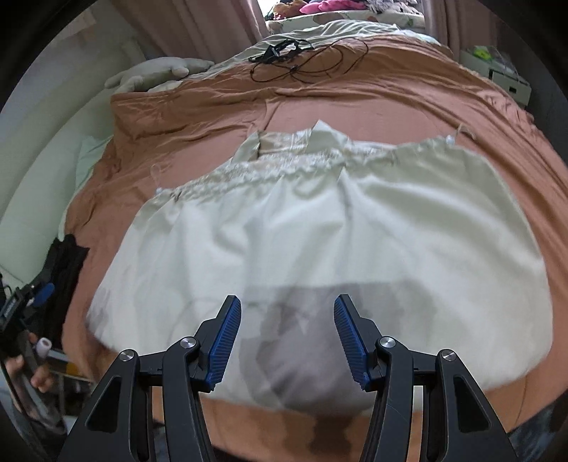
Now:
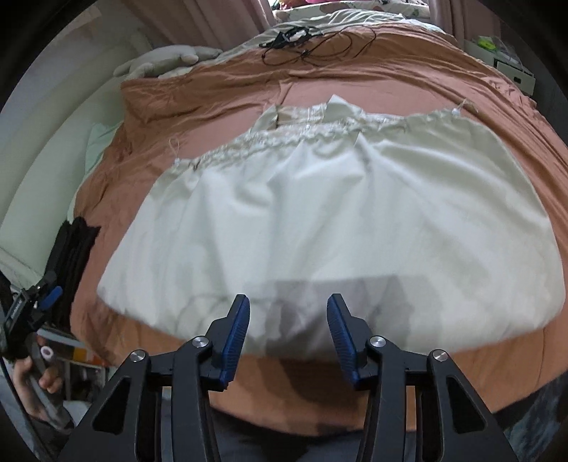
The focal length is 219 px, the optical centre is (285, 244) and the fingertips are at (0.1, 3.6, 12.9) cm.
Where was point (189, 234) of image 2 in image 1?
[168, 277]
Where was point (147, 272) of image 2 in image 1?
[131, 310]
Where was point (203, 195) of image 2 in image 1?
[181, 235]
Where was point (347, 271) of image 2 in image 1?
[317, 332]
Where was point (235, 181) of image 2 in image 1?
[213, 220]
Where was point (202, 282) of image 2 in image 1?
[180, 330]
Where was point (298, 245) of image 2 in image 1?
[272, 302]
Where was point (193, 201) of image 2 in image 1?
[172, 238]
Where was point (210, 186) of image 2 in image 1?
[188, 225]
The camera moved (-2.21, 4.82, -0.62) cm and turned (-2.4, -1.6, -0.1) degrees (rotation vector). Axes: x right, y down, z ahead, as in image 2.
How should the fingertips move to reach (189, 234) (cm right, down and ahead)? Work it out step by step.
In image 1: (168, 277)
Lens distortion: too large to triangulate
Depth ≈ 28.9 cm
Right of the camera ≈ -13.6 cm
Down from the camera ≈ -1.5 cm
From the fingertips = (right, down, depth) − fingertips = (-13.6, -1.5, 28.9) − (0.1, 3.6, 12.9) = (-13.7, -5.1, 16.0) cm
If I closed now, would that point be between the fingertips? no
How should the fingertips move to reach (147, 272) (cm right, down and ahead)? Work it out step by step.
In image 1: (131, 310)
Lens distortion: too large to triangulate
Depth ≈ 28.2 cm
Right of the camera ≈ -20.9 cm
Down from the camera ≈ 4.2 cm
From the fingertips = (right, down, depth) − fingertips = (-20.9, 4.2, 28.2) − (0.1, 3.6, 12.9) = (-21.0, 0.6, 15.3) cm
If I closed now, would that point be between the fingertips? no
